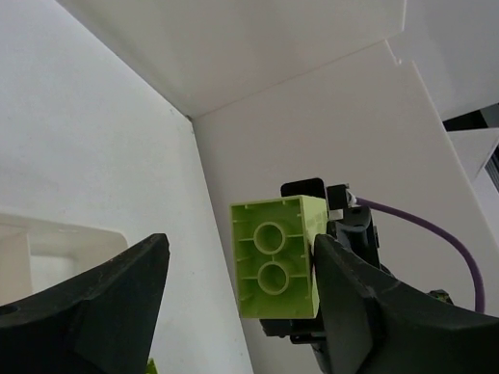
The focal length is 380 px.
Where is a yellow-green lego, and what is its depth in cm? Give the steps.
Pixel: (274, 230)
Opposite edges: (278, 198), (284, 318)
Apparent size = √((284 - 278)² + (318 - 198)²) = 120 px
True size ≈ 4.8 cm
Distance from the camera = focal length × true size / apparent size = 380 × 4.8 / 120 = 15.2 cm
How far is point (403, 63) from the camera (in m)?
0.849
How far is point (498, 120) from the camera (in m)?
3.284
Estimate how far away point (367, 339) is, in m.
0.077
